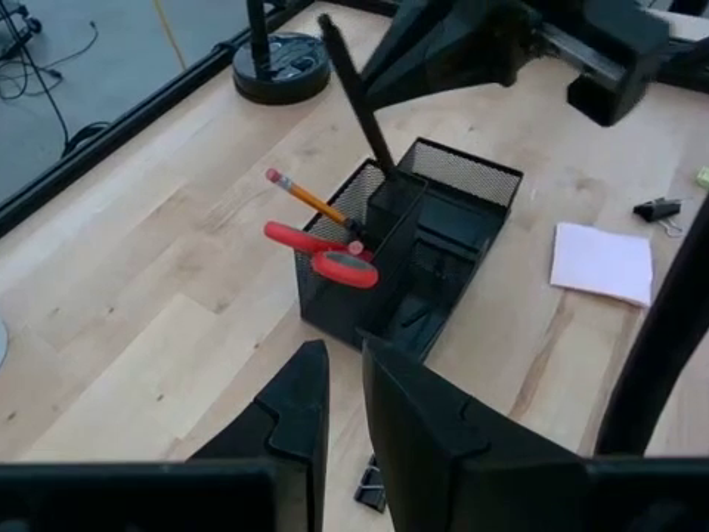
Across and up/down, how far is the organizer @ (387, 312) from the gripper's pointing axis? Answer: right by 6.6 cm, then down by 11.4 cm
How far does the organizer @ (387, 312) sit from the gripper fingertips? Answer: around 29.8 cm
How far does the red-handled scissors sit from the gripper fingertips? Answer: around 15.7 cm
